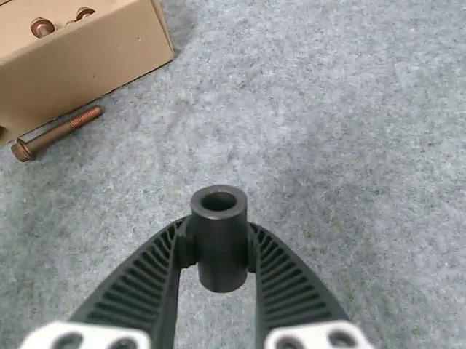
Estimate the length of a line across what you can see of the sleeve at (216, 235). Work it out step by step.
Physical span ~ 4.2 cm
Endpoints: (215, 291), (217, 185)
Span in pixels = sqrt((217 - 215)**2 + (291 - 185)**2) = 106 px
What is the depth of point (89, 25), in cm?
23.5
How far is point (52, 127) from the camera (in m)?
0.27
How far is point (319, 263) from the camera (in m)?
0.22
